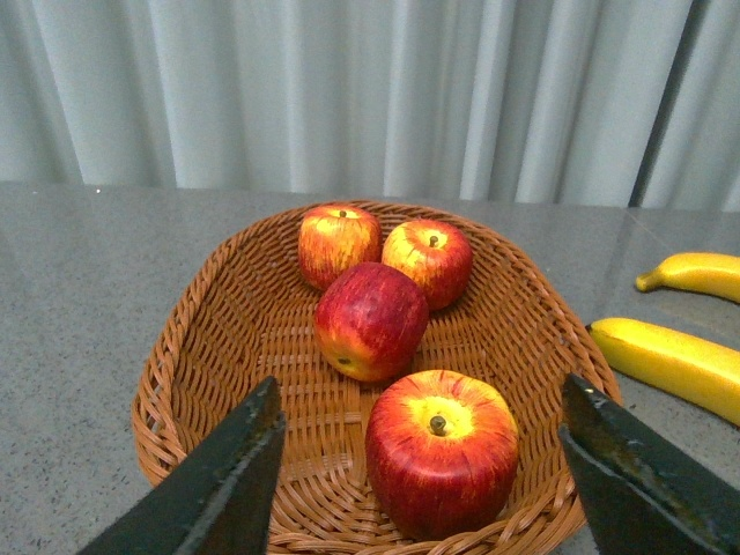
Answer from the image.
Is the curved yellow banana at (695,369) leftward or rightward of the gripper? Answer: right
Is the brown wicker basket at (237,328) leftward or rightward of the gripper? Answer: left
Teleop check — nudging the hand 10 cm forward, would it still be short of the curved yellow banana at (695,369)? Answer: Yes
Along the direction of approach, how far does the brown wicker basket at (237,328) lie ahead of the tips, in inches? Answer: 7.2
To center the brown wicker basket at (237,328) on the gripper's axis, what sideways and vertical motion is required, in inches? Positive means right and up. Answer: (-3.9, -4.6)
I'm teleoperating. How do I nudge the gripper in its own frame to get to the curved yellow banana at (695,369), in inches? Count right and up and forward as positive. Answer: (8.1, -5.1, 6.1)
